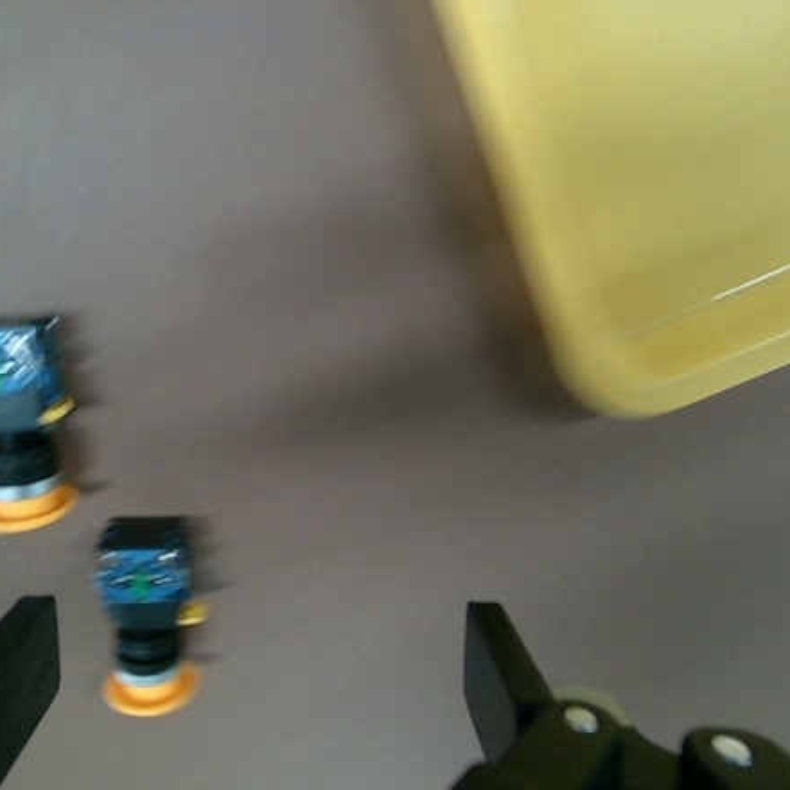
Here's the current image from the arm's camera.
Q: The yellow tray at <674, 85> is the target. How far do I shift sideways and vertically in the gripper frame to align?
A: 5.8 inches right; 6.0 inches up
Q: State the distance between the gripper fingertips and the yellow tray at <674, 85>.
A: 9.4 inches
